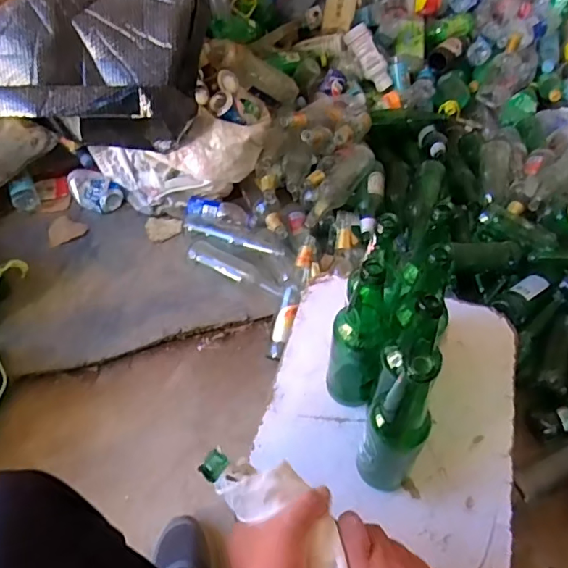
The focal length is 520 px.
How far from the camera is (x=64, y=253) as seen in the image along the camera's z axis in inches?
46.30

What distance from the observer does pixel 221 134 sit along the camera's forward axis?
1.137 meters

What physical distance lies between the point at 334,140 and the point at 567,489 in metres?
0.811

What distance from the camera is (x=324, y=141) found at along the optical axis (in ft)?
3.931

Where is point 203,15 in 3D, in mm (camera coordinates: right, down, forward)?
(-163, -542, 1042)

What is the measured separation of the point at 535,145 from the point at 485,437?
84.3cm

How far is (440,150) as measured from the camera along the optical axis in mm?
1213

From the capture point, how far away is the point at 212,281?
1.116 meters

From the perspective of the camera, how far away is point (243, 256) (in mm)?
1128

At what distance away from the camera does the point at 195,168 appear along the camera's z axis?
1163 mm

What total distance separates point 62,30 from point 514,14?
1.242 metres

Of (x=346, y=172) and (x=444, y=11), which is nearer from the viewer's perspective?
(x=346, y=172)

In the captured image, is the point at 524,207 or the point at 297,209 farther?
the point at 297,209

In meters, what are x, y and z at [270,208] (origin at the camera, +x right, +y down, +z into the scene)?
(-0.030, -0.172, 1.173)

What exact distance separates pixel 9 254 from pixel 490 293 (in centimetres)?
104.8

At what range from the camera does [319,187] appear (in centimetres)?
112.3

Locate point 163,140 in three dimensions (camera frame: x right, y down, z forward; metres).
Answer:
(-0.262, -0.312, 1.120)

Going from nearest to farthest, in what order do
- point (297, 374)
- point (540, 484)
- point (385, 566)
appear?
point (385, 566) < point (297, 374) < point (540, 484)

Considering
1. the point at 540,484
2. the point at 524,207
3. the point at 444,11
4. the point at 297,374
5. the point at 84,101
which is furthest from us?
the point at 444,11

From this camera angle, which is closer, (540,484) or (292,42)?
(540,484)

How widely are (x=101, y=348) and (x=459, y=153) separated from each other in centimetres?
94.6

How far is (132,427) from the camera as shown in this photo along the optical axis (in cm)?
96.8

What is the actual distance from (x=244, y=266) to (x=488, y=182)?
582mm
